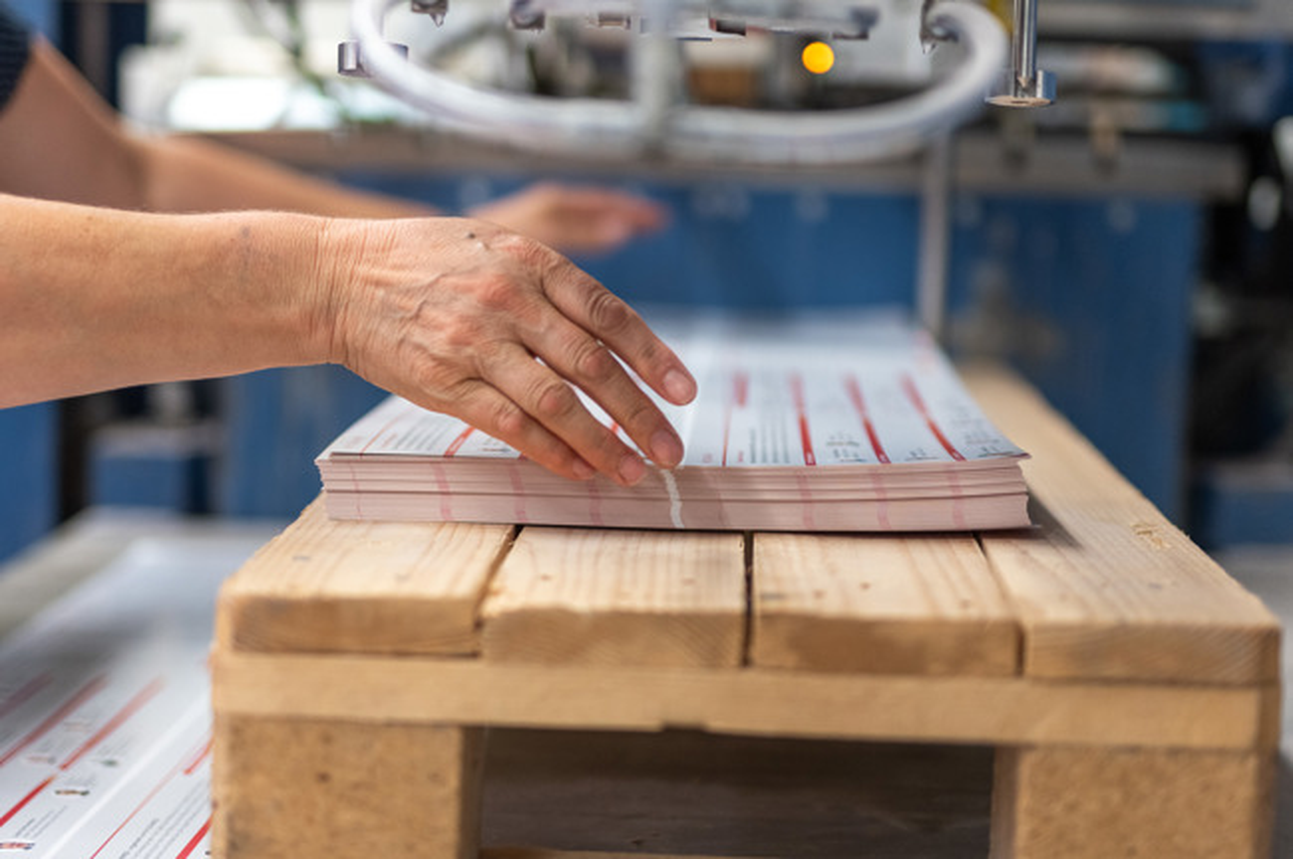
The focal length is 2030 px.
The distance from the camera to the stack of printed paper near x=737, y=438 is 1.38 m.
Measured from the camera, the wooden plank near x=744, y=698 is 1.11 m away.
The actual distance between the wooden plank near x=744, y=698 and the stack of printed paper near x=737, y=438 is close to 0.31 m.
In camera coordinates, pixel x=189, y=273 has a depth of 1.25 m.
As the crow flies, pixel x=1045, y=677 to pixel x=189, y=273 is 0.57 m.
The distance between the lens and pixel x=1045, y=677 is 1.10 m.
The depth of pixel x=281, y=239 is 1.28 m.
